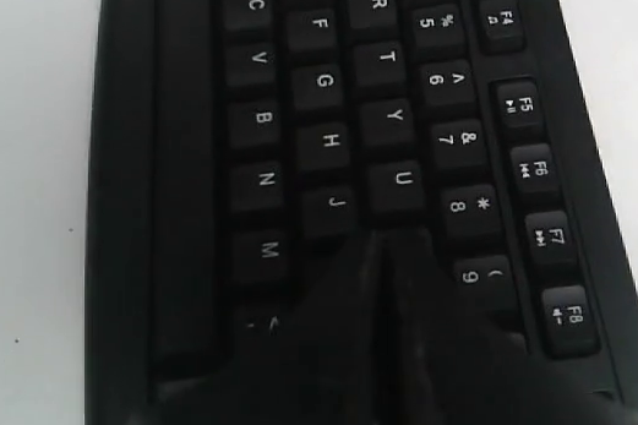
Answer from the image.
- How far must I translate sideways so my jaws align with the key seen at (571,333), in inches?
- Right 2 inches.
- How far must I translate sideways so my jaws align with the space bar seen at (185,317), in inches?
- Left 2 inches.
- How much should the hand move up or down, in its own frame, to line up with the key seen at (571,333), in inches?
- Down 1 inch.
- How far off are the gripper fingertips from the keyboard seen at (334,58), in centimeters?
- Approx. 8 centimeters.
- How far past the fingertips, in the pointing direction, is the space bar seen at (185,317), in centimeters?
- Approx. 3 centimeters.
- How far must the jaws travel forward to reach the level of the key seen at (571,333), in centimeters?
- Approx. 2 centimeters.
